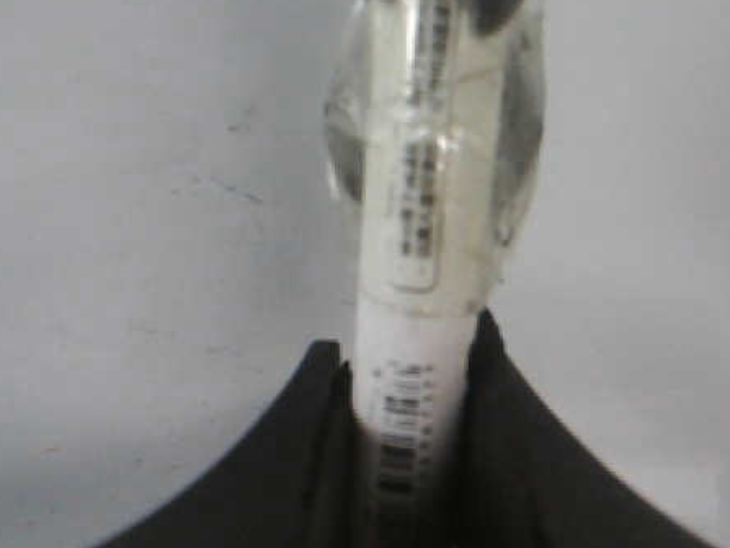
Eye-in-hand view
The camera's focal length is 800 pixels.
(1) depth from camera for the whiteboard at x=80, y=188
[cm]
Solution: Roughly 15.8 centimetres.
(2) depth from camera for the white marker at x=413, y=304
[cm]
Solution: Roughly 9.6 centimetres.
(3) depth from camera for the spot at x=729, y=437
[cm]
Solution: Roughly 17.7 centimetres.
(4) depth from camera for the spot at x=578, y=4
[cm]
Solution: Roughly 14.3 centimetres.
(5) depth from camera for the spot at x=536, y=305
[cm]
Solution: Roughly 16.6 centimetres.
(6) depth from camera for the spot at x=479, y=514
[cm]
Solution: Roughly 9.4 centimetres.
